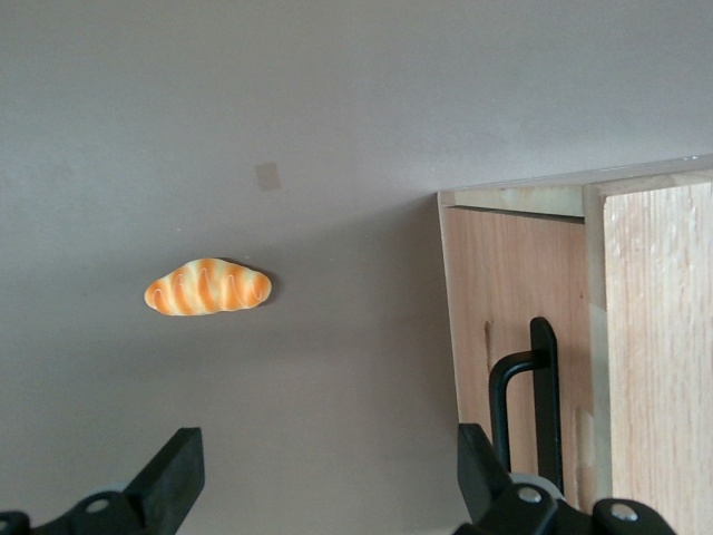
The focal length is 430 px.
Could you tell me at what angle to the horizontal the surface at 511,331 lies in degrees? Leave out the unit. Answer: 90
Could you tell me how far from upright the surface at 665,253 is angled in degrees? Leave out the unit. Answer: 89
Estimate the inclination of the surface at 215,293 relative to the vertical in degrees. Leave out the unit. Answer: 77
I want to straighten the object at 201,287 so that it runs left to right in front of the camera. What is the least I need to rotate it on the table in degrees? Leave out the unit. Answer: 0
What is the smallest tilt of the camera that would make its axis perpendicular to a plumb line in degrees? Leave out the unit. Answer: 80
